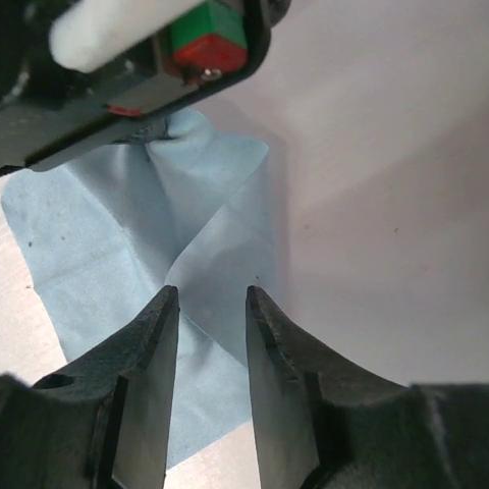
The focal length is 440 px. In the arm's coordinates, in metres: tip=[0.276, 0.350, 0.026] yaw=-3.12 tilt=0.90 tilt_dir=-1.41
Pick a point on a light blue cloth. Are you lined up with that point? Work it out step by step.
Light blue cloth: at (142, 218)
Where the gripper would land if lowered vertically: (219, 289)
Offset right in the picture ≈ -0.031 m
Offset up in the picture ≈ 0.027 m
Picture right, in the arm's axes = (cos(yaw), sin(yaw)) = (cos(-3.12), sin(-3.12)) = (-1.000, -0.022)
Picture up, in the arm's axes = (-sin(yaw), cos(yaw)) = (0.022, -1.000)
Move = offset right × picture right + offset up × picture up = -0.031 × (-1.000, -0.022) + 0.027 × (0.022, -1.000) = (0.032, -0.026) m
Target = tip + move = (0.276, 0.350) + (0.032, -0.026) = (0.308, 0.324) m
Length of the move = √(0.032² + (-0.026)²) = 0.041 m
Lined up (within 0.02 m)? 0.041 ≥ 0.02, so no
